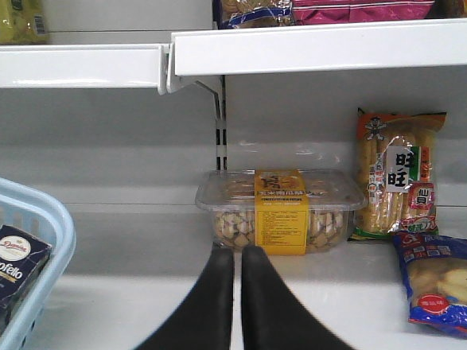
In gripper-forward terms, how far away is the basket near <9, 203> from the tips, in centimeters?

About 22 cm along the axis.

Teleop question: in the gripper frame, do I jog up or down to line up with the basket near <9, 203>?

The gripper should go down.

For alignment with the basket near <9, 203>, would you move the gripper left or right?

The answer is left.

